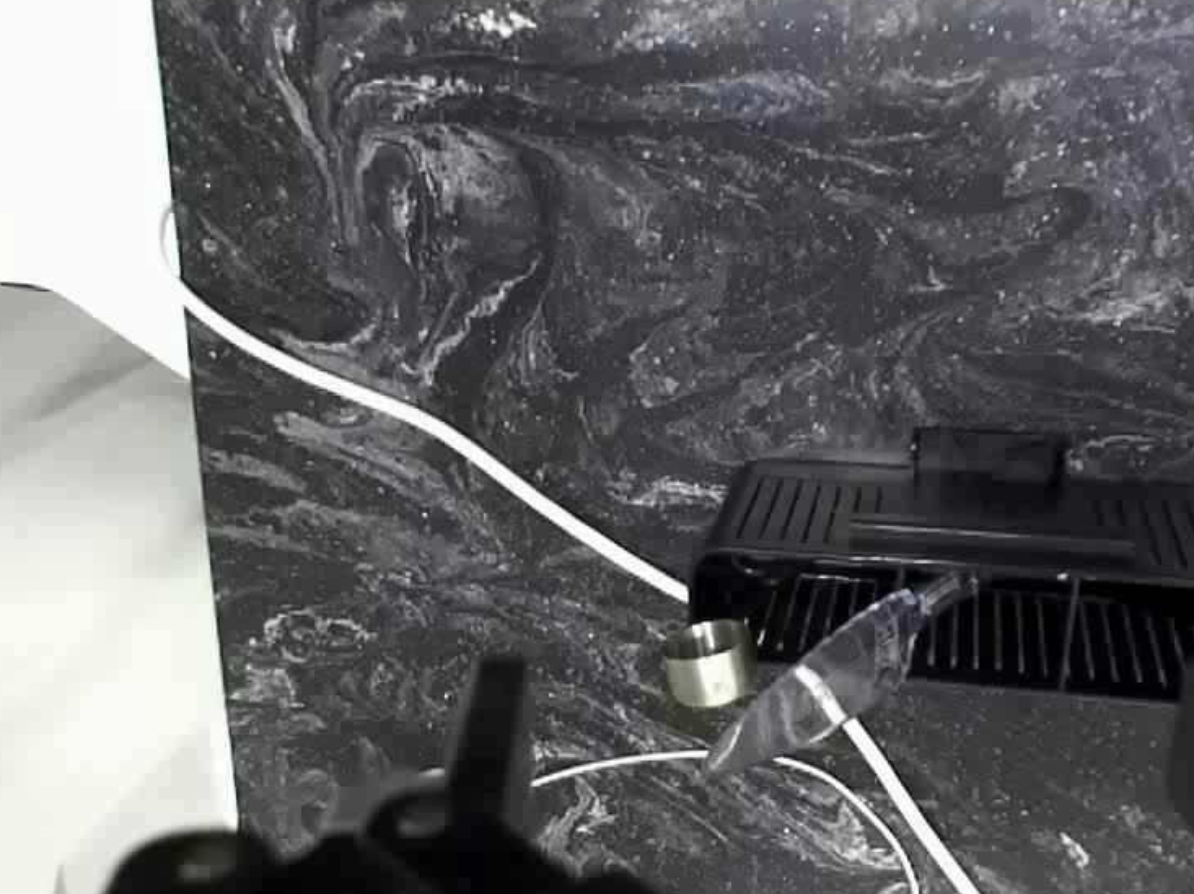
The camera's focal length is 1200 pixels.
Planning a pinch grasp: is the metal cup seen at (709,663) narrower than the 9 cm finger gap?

yep

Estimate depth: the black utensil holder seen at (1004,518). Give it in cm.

54.1 cm

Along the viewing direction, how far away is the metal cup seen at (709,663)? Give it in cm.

49.6 cm

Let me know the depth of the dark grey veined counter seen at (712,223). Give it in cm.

58.4 cm

